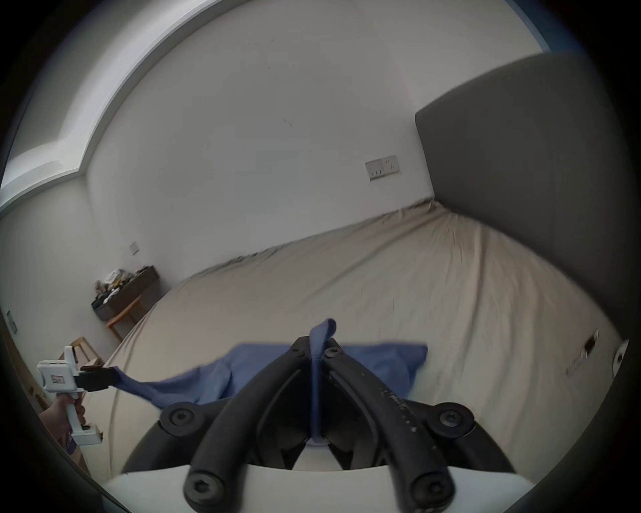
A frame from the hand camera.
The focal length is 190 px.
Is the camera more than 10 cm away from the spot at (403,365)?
yes
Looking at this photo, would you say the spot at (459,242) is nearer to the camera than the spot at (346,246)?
yes
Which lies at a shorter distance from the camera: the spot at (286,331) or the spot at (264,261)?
the spot at (286,331)
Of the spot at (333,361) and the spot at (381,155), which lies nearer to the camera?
the spot at (333,361)
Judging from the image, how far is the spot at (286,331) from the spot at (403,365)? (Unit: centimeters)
about 29.5 cm
